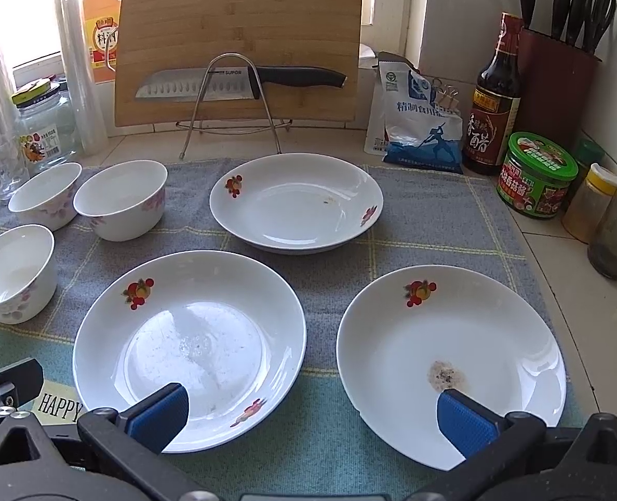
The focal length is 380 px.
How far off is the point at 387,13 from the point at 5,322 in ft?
2.304

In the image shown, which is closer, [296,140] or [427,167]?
[427,167]

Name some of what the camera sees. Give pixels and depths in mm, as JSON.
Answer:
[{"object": "plates", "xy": [189, 348], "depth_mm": 289}]

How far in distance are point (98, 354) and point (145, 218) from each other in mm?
160

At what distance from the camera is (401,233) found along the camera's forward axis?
41.0 centimetres

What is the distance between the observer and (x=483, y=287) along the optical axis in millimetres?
313

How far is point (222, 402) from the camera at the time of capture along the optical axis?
25.4cm

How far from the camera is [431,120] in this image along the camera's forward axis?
1.664ft

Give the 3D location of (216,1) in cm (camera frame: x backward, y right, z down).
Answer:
(-45.9, -13.0, -36.1)

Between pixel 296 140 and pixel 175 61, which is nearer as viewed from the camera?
pixel 175 61

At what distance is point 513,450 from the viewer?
6.4cm

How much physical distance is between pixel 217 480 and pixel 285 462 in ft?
0.156

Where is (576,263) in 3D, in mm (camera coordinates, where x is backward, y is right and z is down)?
(-389, 326, 6)

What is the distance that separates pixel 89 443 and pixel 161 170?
0.380 meters

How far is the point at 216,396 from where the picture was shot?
258mm

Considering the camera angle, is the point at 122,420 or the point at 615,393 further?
the point at 615,393

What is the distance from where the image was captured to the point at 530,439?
0.223 feet

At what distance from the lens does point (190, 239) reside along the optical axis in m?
0.395
